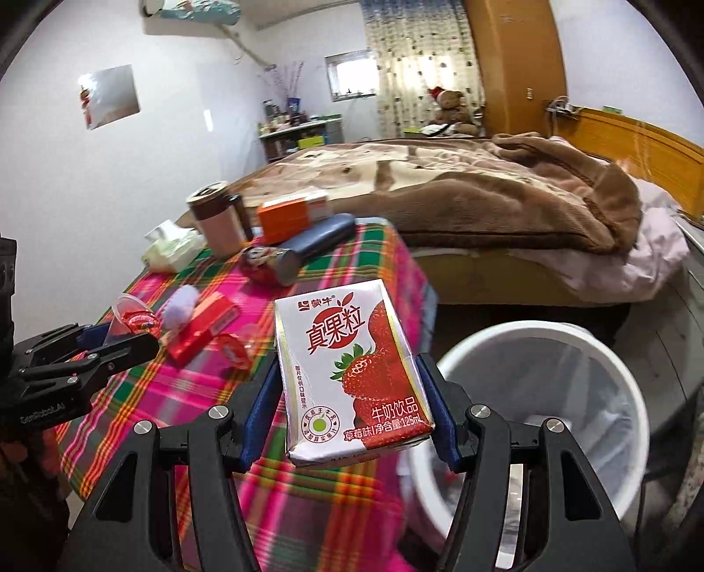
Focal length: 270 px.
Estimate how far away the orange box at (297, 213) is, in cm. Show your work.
Physical span ≈ 12.5 cm
Edge pixels: (261, 226), (329, 203)
Span in the image = √((329 - 261)² + (226 - 203)²) = 72 px
Distance = focal length · physical span / span in the image = 270 · 12.5 / 72 = 46.9 cm
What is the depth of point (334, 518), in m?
0.138
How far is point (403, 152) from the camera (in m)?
1.321
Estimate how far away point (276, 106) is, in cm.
229.9
